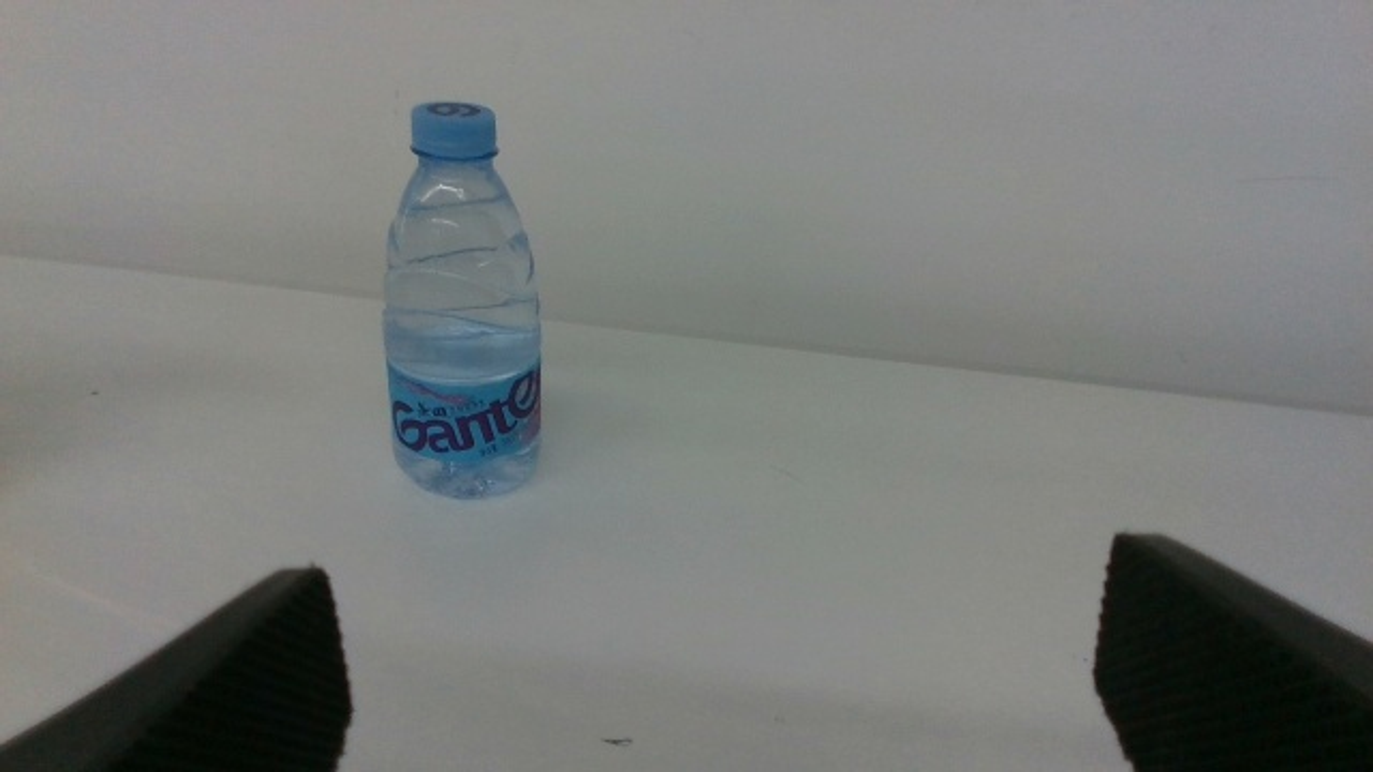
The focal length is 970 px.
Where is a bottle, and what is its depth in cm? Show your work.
Pixel: (460, 314)
Opposite edges: (387, 300), (537, 300)
Size in pixels = 537 - 387 = 150 px
True size ≈ 6.0 cm
Distance from the camera = focal length · true size / size in pixels = 970 · 6.0 / 150 = 38.8 cm
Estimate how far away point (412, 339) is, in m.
0.39
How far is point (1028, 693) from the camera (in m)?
0.37
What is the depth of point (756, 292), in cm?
63.9
